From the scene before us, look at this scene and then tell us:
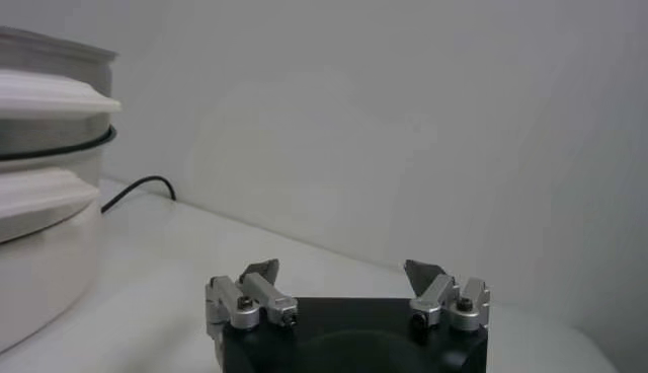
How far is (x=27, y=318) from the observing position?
244mm

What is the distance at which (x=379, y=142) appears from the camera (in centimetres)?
46.2

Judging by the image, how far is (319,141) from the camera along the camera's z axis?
48.4 centimetres

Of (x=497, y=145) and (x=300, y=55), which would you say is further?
(x=300, y=55)

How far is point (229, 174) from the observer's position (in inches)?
21.08

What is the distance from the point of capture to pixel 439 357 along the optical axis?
0.127 metres

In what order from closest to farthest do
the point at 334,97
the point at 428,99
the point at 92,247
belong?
the point at 92,247, the point at 428,99, the point at 334,97

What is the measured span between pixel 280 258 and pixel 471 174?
0.281 metres

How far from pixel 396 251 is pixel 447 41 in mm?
293

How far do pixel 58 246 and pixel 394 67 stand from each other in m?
0.403

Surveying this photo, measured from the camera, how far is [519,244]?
1.451 ft

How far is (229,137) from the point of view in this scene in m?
0.522

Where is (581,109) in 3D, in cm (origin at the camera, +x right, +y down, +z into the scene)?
(30.2, -9.3, 39.1)

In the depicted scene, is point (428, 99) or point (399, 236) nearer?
point (428, 99)

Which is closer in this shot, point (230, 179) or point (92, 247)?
point (92, 247)

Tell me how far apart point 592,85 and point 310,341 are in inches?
17.38

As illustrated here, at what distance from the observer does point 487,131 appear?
16.63 inches

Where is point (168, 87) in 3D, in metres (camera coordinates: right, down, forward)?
(-0.258, -0.162, 0.534)

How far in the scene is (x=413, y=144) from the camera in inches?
17.72

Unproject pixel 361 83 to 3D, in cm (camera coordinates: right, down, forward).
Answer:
(4.7, -14.2, 45.1)

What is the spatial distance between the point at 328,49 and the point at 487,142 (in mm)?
245

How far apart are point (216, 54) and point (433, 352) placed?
0.504 m

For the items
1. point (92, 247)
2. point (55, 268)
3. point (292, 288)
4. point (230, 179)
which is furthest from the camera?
point (230, 179)
